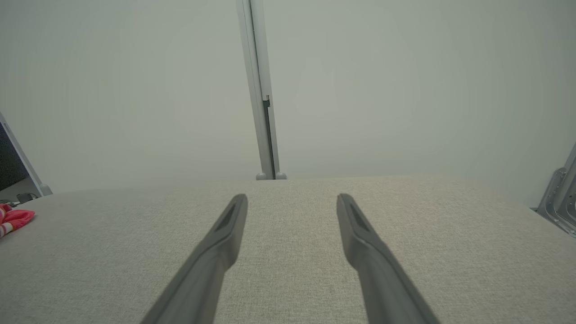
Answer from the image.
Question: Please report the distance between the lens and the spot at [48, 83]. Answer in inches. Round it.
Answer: 29

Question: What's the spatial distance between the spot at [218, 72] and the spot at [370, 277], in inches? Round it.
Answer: 29

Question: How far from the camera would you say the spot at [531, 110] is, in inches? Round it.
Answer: 25

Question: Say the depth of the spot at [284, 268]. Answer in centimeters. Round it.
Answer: 25

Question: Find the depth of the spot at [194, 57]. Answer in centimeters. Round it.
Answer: 66

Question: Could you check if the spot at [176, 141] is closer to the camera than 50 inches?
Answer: yes

